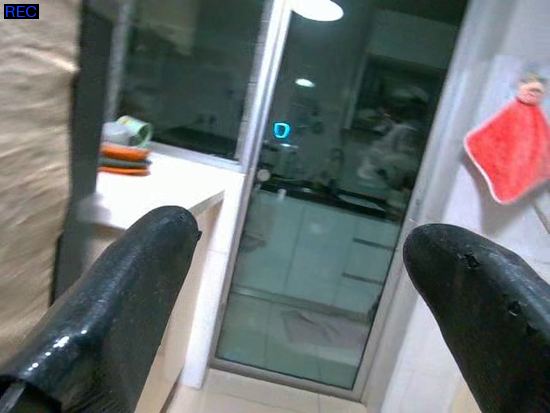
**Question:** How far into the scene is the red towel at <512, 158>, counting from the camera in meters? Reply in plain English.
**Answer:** Measured from the camera, the red towel at <512, 158> is 0.938 meters away.

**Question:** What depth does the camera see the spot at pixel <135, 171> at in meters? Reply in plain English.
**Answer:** The z-distance from the camera to the spot at pixel <135, 171> is 0.907 meters.

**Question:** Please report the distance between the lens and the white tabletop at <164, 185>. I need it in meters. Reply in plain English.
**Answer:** The white tabletop at <164, 185> is at a depth of 0.906 meters.

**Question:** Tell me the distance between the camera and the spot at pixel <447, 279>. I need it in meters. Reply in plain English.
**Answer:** The distance between the lens and the spot at pixel <447, 279> is 0.080 meters.

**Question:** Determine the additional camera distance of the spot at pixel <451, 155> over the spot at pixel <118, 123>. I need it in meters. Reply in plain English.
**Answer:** Measured from the camera, the spot at pixel <451, 155> sits behind the spot at pixel <118, 123> by 0.167 meters.

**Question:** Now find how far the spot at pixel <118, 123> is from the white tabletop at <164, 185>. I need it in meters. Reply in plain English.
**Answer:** Going straight from the white tabletop at <164, 185> to the spot at pixel <118, 123> covers 0.199 meters.

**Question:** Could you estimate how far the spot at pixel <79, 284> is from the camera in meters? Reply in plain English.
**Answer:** The z-distance from the camera to the spot at pixel <79, 284> is 0.062 meters.

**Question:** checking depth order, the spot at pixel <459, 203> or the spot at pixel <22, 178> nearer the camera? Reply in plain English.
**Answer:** Of the spot at pixel <459, 203> and the spot at pixel <22, 178>, the camera is closer to the spot at pixel <22, 178>.

